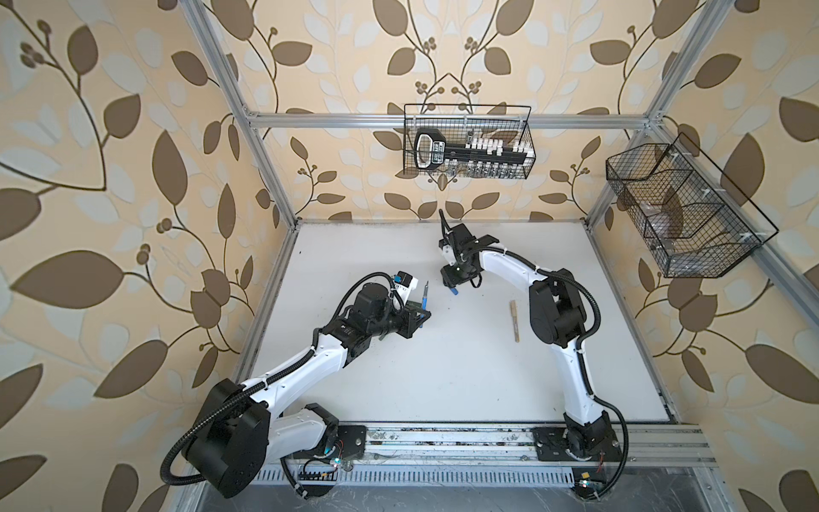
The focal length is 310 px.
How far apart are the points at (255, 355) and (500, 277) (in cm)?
73.6
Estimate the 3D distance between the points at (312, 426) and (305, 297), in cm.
47.8
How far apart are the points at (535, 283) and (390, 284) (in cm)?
31.2
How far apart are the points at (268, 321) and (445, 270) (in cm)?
57.5
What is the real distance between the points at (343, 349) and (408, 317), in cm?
17.8
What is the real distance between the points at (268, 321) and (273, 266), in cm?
24.9
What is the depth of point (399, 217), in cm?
124.8
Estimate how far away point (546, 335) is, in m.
0.594
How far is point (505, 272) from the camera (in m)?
0.669
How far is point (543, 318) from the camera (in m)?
0.581
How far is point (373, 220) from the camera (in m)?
1.260
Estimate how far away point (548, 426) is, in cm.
77.5
